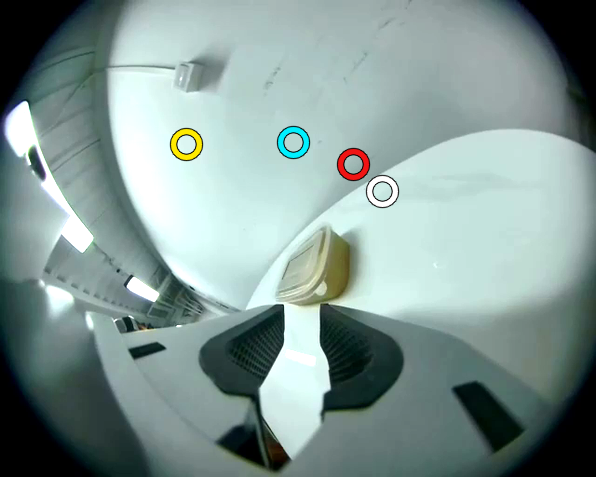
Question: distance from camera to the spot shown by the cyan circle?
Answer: The spot shown by the cyan circle is at a depth of 33.0 cm.

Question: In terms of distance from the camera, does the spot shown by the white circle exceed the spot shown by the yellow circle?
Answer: nope

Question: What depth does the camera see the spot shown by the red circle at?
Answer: Relative to the camera, the spot shown by the red circle sits at a depth of 33.4 cm.

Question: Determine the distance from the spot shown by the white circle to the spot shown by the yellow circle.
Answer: Measured point to point, the spot shown by the white circle and the spot shown by the yellow circle are 63.8 cm apart.

